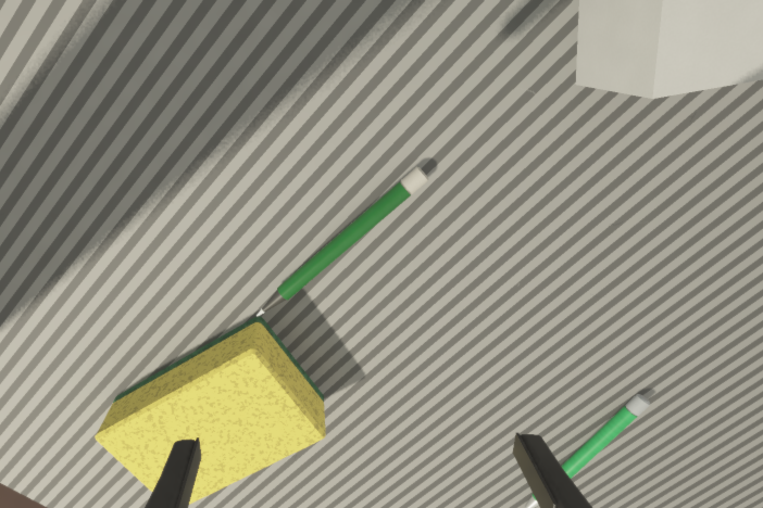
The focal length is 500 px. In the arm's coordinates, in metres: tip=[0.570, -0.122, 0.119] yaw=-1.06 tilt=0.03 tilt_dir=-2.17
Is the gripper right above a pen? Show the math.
Pen: at (348, 237)
Going straight down, the gripper lands at: (329, 233)
Gap right in the image ≈ 0.010 m
Gap up in the image ≈ 0.001 m
Image right, in the arm's axes = (cos(yaw), sin(yaw)) = (cos(-1.06), sin(-1.06)) = (0.489, -0.872)
Image up, in the arm's axes = (-sin(yaw), cos(yaw)) = (0.872, 0.489)
Move = gap right × image right + gap up × image up = 0.010 × (0.489, -0.872) + 0.001 × (0.872, 0.489) = (0.006, -0.008) m
Goal = tip + move = (0.570, -0.122) + (0.006, -0.008) = (0.576, -0.130) m
Length of the move = √(0.006² + (-0.008)²) = 0.010 m
Lined up (within 0.02 m)? 0.010 < 0.02, so yes
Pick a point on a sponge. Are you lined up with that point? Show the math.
Sponge: at (220, 406)
Going straight down, the gripper lands at: (329, 233)
Gap right in the image ≈ -0.063 m
Gap up in the image ≈ -0.087 m
Image right, in the arm's axes = (cos(yaw), sin(yaw)) = (cos(-1.06), sin(-1.06)) = (0.489, -0.872)
Image up, in the arm's axes = (-sin(yaw), cos(yaw)) = (0.872, 0.489)
Move = gap right × image right + gap up × image up = -0.063 × (0.489, -0.872) + (-0.087) × (0.872, 0.489) = (-0.107, 0.012) m
Goal = tip + move = (0.570, -0.122) + (-0.107, 0.012) = (0.463, -0.110) m
Length of the move = √((-0.107)² + 0.012²) = 0.108 m
Lined up (within 0.02 m)? 0.108 ≥ 0.02, so no
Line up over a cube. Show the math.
Cube: at (673, 45)
Going straight down, the gripper lands at: (329, 233)
Gap right in the image ≈ 0.124 m
Gap up in the image ≈ 0.093 m
Image right, in the arm's axes = (cos(yaw), sin(yaw)) = (cos(-1.06), sin(-1.06)) = (0.489, -0.872)
Image up, in the arm's axes = (-sin(yaw), cos(yaw)) = (0.872, 0.489)
Move = gap right × image right + gap up × image up = 0.124 × (0.489, -0.872) + 0.093 × (0.872, 0.489) = (0.142, -0.063) m
Goal = tip + move = (0.570, -0.122) + (0.142, -0.063) = (0.712, -0.185) m
Length of the move = √(0.142² + (-0.063)²) = 0.155 m
Lined up before moving (within 0.02 m)? 0.155 ≥ 0.02, so no
